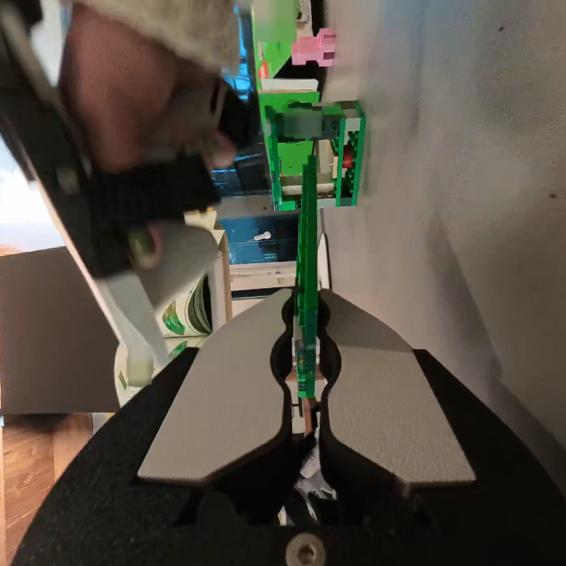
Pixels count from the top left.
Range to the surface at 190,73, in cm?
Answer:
16.2 centimeters.
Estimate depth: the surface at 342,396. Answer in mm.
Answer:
77 millimeters.
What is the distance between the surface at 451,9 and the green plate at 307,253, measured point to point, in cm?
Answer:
9.3 centimeters.
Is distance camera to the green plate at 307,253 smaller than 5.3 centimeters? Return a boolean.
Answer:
False
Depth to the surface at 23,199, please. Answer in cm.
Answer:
284.0 centimeters.
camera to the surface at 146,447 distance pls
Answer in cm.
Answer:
6.7 centimeters.
